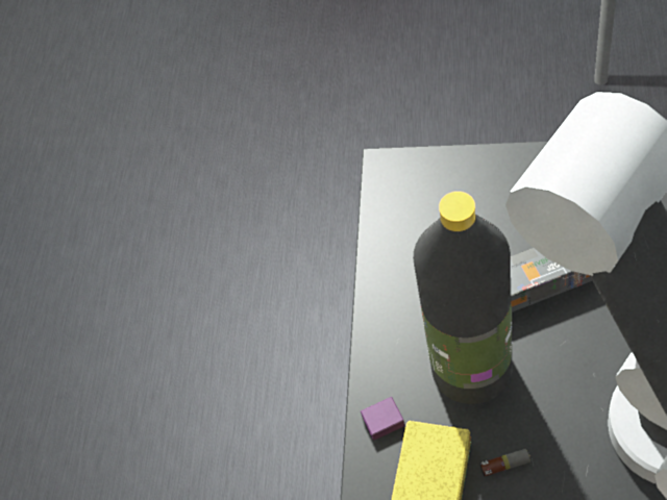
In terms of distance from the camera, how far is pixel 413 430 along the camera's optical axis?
1047mm

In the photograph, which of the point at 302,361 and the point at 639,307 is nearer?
the point at 639,307

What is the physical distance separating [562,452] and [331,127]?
132.3cm

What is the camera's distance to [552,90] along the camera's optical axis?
221.6 cm

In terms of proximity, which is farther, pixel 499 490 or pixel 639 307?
pixel 499 490

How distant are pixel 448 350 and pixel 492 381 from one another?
0.289ft

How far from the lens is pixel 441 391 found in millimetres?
1101

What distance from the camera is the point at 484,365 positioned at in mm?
1014

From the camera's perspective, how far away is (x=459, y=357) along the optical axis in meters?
0.999

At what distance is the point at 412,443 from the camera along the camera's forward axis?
1.040 m

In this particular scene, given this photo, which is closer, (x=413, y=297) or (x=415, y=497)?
(x=415, y=497)

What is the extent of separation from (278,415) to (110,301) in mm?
455

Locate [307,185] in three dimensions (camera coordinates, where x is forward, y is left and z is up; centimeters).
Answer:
(217.8, 5.5, 13.8)

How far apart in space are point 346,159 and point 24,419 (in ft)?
2.791

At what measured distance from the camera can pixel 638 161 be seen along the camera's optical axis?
29.83 inches

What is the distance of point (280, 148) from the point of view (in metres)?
2.246

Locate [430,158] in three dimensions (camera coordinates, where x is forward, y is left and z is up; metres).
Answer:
(1.274, -0.122, 0.115)
